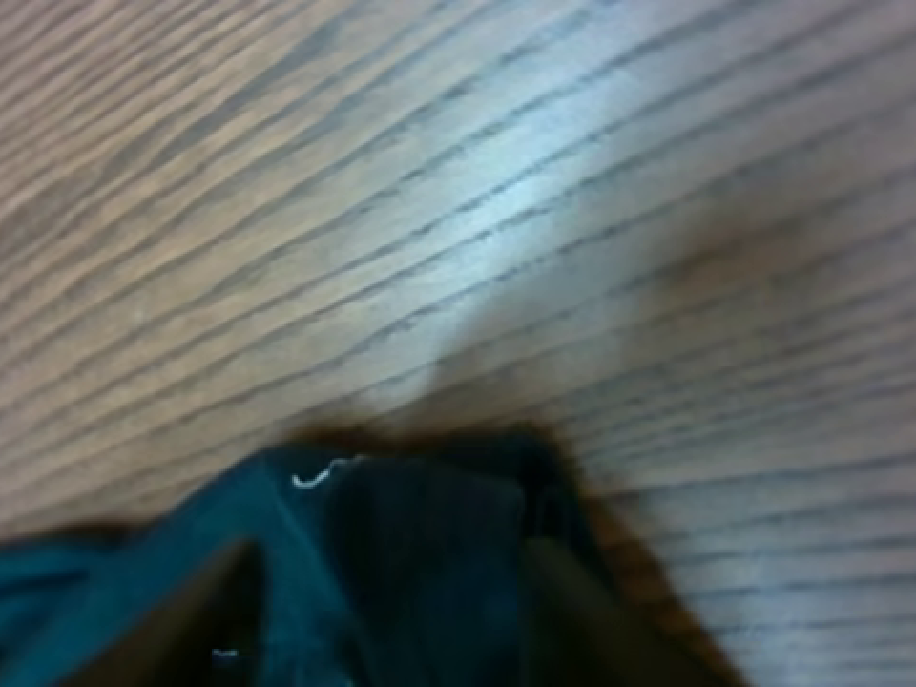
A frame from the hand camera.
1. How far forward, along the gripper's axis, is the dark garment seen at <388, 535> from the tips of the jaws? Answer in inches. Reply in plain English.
The remaining forward travel before the fingers are even with the dark garment seen at <388, 535> is 0.9 inches.
